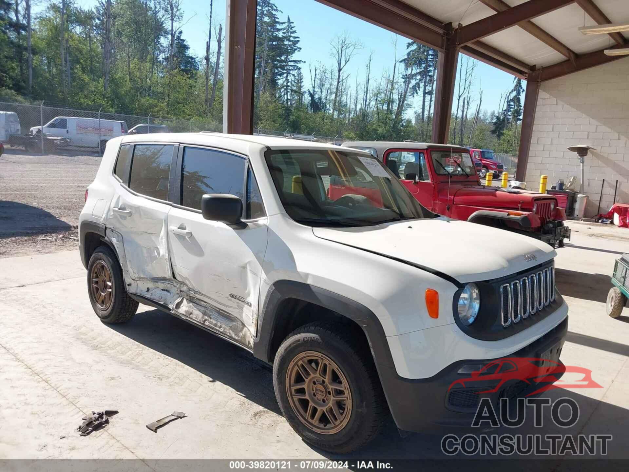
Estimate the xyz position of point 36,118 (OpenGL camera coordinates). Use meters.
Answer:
(-12.49, 5.28, -21.66)

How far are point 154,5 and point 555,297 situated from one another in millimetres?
43999

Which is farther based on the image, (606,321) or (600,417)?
(606,321)

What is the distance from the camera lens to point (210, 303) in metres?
3.49

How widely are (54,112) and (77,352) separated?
88.1 feet

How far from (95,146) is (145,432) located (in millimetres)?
22722

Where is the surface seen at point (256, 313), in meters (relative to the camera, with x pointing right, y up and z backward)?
(-0.37, -0.50, -3.12)

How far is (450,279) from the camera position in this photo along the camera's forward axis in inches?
97.3

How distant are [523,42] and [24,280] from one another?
15.5 m

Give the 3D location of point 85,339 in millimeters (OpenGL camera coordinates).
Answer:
(-2072, -933, -4352)

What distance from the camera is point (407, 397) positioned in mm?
2414

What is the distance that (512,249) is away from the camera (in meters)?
3.05

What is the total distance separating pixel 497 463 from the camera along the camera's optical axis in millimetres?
2953

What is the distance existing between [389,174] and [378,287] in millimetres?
1908

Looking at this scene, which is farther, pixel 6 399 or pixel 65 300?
pixel 65 300

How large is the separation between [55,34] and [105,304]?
39.6 m

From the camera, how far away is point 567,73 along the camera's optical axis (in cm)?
1777

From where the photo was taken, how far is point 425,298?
7.96ft

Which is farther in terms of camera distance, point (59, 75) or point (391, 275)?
point (59, 75)

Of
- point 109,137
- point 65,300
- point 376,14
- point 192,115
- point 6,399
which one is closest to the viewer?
point 6,399

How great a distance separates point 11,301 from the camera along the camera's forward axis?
17.1 feet

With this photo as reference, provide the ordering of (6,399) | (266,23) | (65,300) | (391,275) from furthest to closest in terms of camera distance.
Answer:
(266,23)
(65,300)
(6,399)
(391,275)

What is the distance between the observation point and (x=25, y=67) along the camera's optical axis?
32.2m
